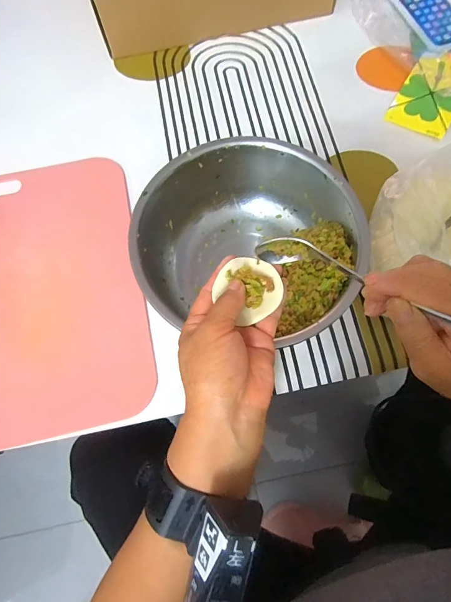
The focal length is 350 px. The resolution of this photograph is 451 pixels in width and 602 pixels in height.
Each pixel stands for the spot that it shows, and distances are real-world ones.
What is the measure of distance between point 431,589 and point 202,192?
397mm

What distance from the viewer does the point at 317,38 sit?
1.807 ft

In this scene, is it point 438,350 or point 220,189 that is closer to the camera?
point 438,350

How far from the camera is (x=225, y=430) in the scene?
0.22 m

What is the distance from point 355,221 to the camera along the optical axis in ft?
1.16

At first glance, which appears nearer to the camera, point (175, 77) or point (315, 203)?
point (315, 203)

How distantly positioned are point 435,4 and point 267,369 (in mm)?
665

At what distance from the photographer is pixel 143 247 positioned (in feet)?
1.17

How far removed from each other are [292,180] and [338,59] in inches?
11.35

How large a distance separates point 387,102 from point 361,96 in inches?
1.57

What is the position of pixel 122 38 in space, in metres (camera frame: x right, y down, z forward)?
(-0.148, -0.383, 0.554)

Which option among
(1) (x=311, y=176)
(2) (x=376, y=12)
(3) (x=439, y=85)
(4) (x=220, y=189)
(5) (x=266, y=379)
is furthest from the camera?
(2) (x=376, y=12)

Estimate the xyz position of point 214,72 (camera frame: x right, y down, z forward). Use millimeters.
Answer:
(-14, -331, 539)

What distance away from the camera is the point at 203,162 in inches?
15.20

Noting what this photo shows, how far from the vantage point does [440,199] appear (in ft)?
1.25

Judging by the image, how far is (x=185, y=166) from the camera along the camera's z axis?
1.245ft

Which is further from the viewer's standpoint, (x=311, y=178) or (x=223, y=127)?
(x=223, y=127)

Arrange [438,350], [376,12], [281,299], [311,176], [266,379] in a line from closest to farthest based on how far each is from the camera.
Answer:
[438,350] < [266,379] < [281,299] < [311,176] < [376,12]

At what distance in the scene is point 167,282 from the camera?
398 millimetres

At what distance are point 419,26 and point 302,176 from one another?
1.257ft

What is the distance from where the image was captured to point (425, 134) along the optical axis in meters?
0.47

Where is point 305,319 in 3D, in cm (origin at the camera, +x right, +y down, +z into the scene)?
(8.0, 2.0, 34.3)

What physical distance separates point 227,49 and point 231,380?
21.04 inches
